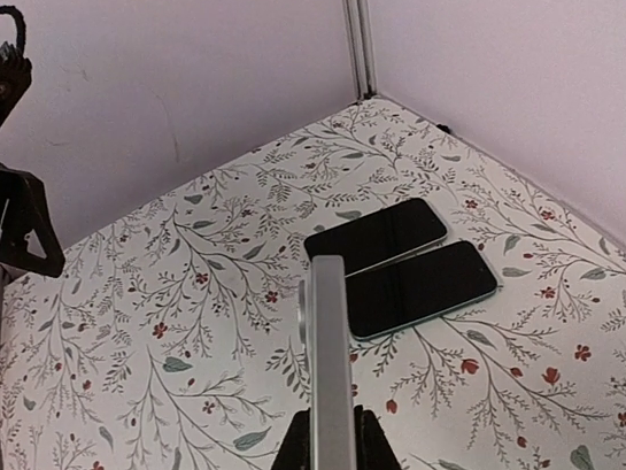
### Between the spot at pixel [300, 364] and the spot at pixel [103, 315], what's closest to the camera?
The spot at pixel [300, 364] is nearer.

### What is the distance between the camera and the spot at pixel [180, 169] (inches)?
About 24.6 inches from the camera.

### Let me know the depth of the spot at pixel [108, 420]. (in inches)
Estimated at 12.6 inches.

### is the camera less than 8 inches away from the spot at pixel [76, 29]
no

